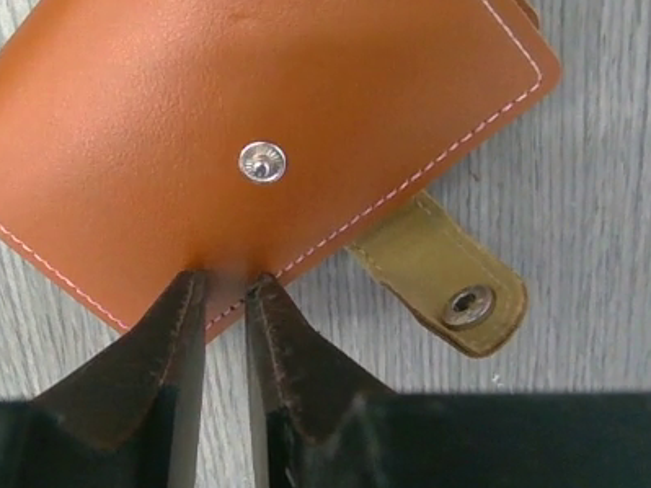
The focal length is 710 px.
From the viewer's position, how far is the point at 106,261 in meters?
0.138

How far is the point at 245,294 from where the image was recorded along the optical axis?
13.4 centimetres

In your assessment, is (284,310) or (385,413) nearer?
(385,413)

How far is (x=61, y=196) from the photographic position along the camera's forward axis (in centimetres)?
13.1

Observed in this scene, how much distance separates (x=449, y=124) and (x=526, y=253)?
50 mm

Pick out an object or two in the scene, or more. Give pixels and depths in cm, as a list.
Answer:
- snap [261,162]: 13.0 cm

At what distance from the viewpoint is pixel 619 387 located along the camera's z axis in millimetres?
183

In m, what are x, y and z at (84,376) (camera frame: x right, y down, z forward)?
(-0.030, 0.016, 0.086)

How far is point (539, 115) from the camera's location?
0.501 ft

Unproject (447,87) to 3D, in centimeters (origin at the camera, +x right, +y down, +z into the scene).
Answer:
(2.1, -2.7, 12.5)

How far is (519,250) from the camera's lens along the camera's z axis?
166 mm

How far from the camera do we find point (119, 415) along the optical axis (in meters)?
0.071

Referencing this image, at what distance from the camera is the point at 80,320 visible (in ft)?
0.557

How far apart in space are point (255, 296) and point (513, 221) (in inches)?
2.67

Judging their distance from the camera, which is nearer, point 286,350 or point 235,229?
point 286,350

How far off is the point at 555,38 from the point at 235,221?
0.074 meters

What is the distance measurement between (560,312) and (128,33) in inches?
4.60
